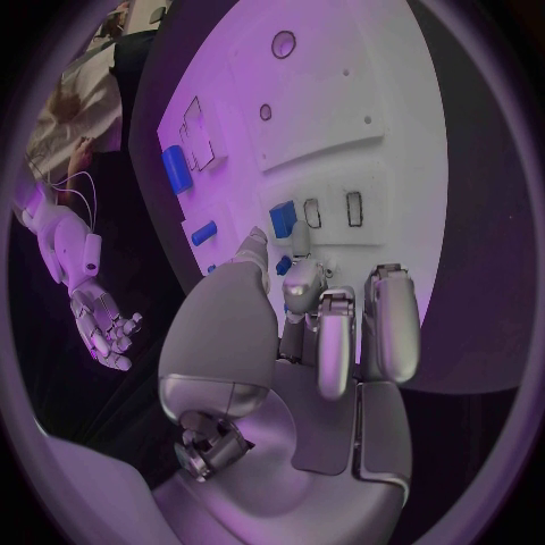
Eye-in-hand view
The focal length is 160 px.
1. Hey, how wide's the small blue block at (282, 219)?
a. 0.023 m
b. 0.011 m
a
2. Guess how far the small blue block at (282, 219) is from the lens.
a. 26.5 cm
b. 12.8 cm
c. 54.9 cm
b
